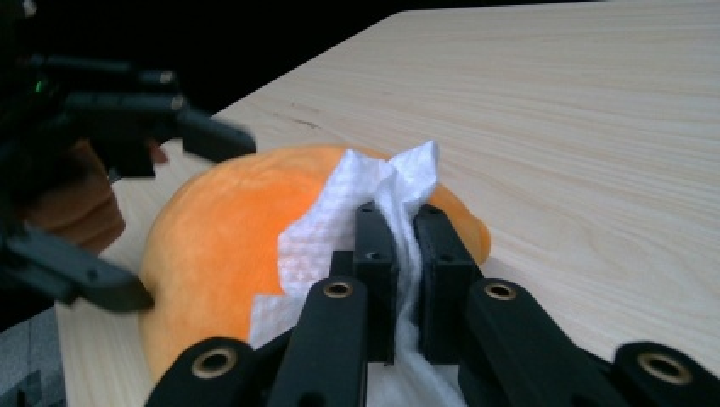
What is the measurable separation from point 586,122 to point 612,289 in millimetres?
143

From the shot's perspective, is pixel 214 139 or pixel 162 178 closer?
pixel 214 139

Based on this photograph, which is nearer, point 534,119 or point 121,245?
point 534,119

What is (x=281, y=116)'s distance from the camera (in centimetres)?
43.1

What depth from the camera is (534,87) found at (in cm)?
31.7

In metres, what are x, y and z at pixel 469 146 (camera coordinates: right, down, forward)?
(0.082, -0.043, 0.276)

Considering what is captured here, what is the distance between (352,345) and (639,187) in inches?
8.50

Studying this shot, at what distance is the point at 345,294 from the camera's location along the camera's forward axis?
6.7cm

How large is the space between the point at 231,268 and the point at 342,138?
0.870 ft

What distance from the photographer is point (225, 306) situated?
91 millimetres

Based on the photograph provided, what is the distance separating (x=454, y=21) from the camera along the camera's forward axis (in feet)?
1.695

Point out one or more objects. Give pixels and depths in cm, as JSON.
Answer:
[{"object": "white wipe", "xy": [357, 195], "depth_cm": 9.5}]

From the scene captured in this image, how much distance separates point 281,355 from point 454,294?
0.035 meters

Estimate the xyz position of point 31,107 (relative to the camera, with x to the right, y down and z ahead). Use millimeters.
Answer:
(-136, -40, 152)

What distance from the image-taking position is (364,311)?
0.205 ft

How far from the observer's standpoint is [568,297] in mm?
166

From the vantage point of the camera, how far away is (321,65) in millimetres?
540

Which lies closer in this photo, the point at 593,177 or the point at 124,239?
the point at 593,177
